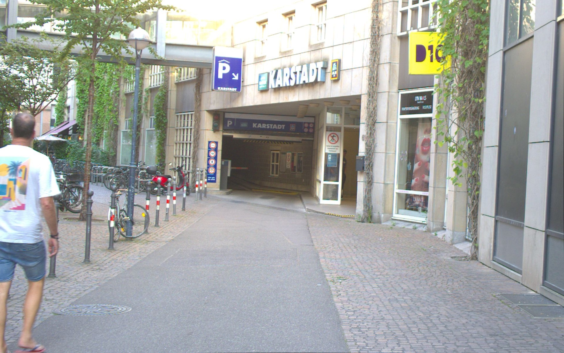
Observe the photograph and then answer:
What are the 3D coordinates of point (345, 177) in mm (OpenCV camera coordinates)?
(2274, 168, 35104)

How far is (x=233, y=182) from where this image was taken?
139ft

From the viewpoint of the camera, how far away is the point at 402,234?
21530mm

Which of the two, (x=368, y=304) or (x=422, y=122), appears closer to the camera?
(x=368, y=304)

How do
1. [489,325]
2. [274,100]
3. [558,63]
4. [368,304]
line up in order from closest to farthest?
[489,325] → [368,304] → [558,63] → [274,100]

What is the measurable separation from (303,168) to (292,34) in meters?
12.4

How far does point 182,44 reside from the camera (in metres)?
35.9

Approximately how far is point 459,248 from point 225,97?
2050 cm

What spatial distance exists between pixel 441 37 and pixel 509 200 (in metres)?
5.76

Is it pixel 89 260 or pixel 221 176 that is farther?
pixel 221 176

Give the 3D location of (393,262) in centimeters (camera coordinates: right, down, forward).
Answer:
(174, 136, 1543)

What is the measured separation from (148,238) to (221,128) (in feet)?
65.4

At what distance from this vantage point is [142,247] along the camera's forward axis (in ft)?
59.0

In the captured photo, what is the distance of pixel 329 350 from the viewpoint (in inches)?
321

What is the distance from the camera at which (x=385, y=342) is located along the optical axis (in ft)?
28.2

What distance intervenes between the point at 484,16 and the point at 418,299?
20.6ft

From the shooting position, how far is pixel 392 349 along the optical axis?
8.26m

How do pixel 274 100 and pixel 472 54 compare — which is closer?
pixel 472 54

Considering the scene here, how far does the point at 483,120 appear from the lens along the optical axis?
15.9 meters

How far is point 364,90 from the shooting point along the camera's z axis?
1044 inches

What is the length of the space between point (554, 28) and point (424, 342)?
15.9 feet

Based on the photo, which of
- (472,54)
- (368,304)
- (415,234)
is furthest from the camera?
(415,234)

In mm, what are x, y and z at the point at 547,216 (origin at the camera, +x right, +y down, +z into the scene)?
(3073, 501, 11587)
